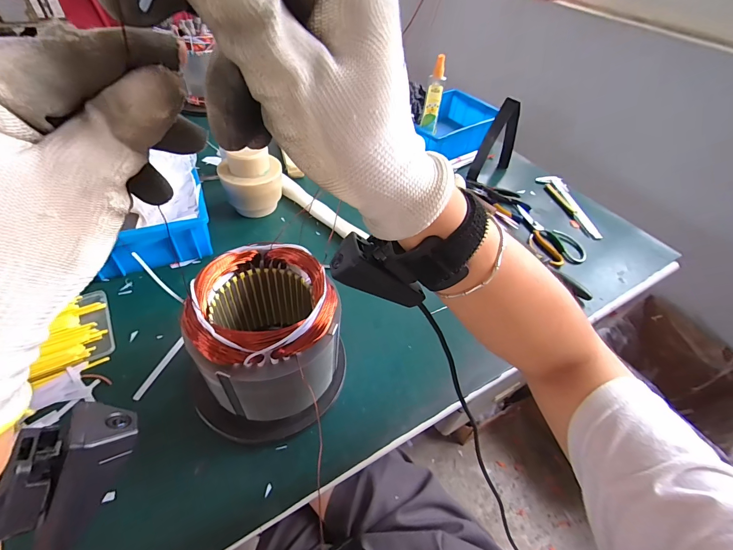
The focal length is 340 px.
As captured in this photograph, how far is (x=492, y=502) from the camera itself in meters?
1.034

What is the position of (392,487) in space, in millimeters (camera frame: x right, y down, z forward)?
(36, 299, 482)

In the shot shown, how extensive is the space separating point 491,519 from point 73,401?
1.112 m

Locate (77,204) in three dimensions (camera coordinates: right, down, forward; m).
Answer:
(-0.096, -0.023, 0.113)

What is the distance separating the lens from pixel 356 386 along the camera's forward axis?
0.461m

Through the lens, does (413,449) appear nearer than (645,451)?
No

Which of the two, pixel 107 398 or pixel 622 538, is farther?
pixel 107 398

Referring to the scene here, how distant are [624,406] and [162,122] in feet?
1.010

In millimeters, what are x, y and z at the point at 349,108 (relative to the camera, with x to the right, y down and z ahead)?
(-6, -58, 120)

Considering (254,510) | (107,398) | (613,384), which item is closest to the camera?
(613,384)

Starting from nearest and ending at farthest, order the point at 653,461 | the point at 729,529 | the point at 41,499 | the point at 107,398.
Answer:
the point at 41,499 → the point at 729,529 → the point at 653,461 → the point at 107,398

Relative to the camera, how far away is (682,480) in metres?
0.198

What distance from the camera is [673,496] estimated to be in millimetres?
192

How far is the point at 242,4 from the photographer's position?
99mm

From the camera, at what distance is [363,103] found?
0.395 feet

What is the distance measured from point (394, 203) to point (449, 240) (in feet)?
0.147

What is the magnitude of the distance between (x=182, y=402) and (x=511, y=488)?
1.107 m

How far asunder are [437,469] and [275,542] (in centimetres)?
77.9

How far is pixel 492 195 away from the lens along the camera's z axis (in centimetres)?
77.6

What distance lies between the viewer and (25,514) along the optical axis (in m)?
0.151

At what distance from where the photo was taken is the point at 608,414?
228 mm

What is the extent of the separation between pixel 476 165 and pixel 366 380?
24.07 inches

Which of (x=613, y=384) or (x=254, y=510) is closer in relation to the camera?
(x=613, y=384)
